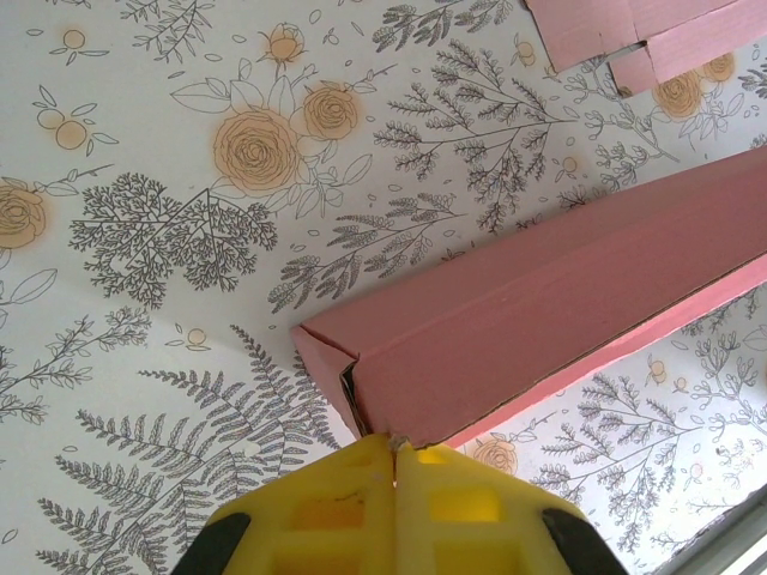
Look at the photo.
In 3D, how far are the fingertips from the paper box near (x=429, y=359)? 2.1 centimeters.
